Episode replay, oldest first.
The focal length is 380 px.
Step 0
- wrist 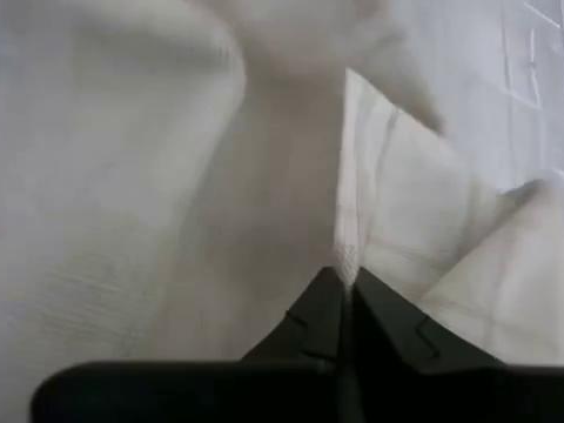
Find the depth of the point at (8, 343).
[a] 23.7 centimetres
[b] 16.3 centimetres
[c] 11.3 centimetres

[c] 11.3 centimetres

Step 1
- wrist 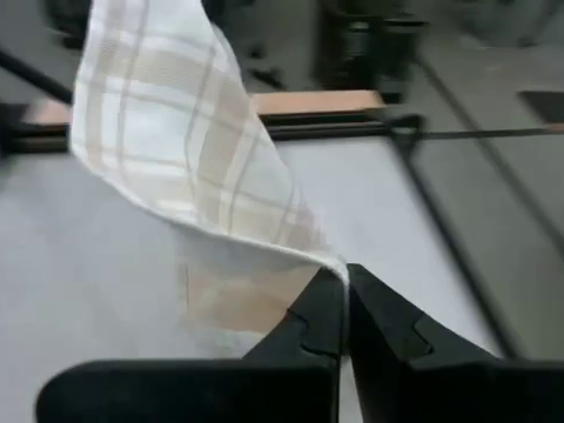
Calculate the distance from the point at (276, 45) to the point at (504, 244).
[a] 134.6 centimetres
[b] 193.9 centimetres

[b] 193.9 centimetres

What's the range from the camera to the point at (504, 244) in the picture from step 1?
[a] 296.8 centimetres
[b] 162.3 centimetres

[b] 162.3 centimetres

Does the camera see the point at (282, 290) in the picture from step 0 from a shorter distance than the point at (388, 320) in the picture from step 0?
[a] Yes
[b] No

[b] No

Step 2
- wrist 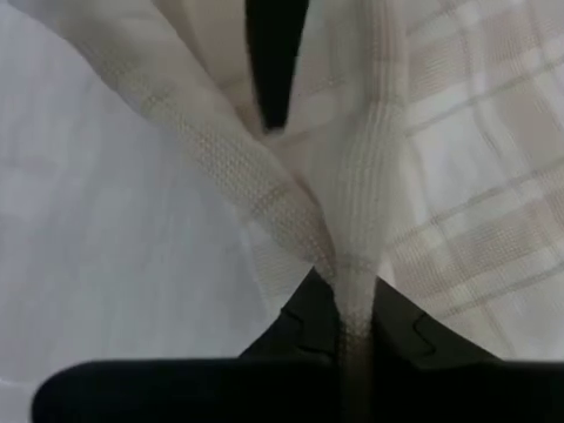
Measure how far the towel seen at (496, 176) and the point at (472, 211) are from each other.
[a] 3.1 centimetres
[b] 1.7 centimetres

[b] 1.7 centimetres

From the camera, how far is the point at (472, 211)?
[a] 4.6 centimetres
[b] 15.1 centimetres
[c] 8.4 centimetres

[b] 15.1 centimetres

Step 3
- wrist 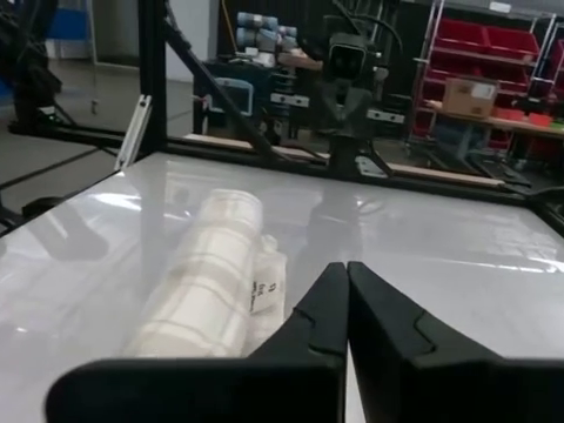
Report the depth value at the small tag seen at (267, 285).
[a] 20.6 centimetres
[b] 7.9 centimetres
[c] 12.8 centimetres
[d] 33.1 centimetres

[d] 33.1 centimetres

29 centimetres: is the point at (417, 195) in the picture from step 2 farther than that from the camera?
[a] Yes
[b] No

[b] No

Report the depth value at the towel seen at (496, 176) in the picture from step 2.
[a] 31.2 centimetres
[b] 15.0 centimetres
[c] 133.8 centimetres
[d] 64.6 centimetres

[b] 15.0 centimetres

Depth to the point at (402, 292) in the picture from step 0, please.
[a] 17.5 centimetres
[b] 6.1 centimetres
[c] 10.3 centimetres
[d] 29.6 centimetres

[a] 17.5 centimetres

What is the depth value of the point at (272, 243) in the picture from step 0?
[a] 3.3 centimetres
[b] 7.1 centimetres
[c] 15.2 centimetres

[c] 15.2 centimetres

